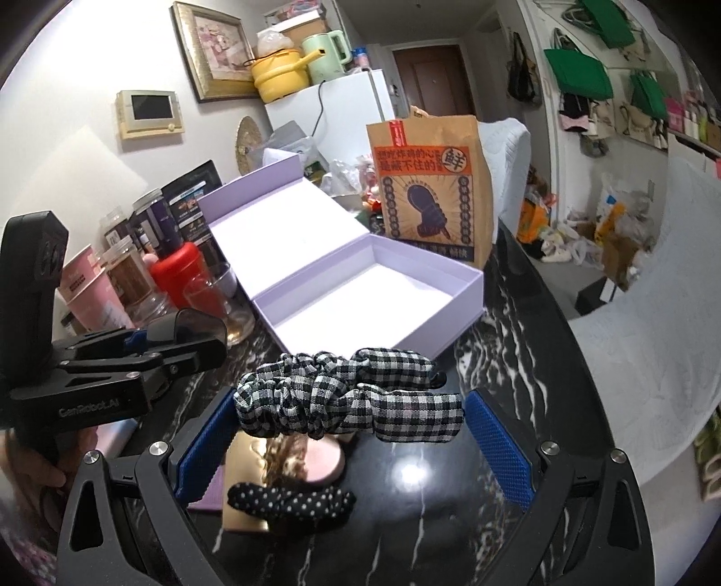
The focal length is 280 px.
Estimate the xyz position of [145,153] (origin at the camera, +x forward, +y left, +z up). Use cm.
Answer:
(48.2, 54.5, 40.0)

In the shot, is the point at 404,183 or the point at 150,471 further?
the point at 404,183

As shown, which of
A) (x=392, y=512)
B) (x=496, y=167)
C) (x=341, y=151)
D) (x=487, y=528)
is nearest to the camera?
(x=487, y=528)

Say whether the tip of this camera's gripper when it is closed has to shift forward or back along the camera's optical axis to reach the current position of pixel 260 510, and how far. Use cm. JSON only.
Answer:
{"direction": "forward", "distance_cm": 2.6}

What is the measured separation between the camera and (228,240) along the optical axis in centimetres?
44.1

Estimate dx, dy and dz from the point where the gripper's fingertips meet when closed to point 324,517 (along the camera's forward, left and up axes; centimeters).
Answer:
(4.0, 2.5, -12.6)

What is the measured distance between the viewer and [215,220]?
472 mm

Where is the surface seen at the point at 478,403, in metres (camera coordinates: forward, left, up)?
(0.095, -0.048, -0.037)

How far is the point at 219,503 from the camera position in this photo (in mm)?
192

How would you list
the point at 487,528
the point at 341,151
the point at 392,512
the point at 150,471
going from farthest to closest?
the point at 341,151 → the point at 392,512 → the point at 487,528 → the point at 150,471

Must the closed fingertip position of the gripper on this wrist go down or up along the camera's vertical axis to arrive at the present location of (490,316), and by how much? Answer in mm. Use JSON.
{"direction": "up", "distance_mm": 25}

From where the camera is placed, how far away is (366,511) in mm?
184

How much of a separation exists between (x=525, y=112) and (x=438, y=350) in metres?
2.502

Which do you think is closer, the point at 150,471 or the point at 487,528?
the point at 150,471

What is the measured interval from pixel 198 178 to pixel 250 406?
52.9 centimetres

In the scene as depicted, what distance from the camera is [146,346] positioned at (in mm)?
162

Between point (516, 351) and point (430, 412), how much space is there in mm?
227

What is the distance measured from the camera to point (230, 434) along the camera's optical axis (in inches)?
3.61

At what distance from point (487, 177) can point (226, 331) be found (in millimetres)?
361

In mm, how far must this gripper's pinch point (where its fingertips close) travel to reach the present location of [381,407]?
34

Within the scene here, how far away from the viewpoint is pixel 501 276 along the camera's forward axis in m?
0.373

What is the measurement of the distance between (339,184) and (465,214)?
33.8 cm

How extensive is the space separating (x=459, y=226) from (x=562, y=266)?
1.607 meters

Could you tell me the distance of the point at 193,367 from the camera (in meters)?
0.135

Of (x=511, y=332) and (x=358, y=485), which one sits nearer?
(x=358, y=485)

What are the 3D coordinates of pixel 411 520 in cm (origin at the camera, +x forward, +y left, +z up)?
(16.8, -4.4, -16.8)

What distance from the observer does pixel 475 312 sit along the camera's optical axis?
1.026 ft
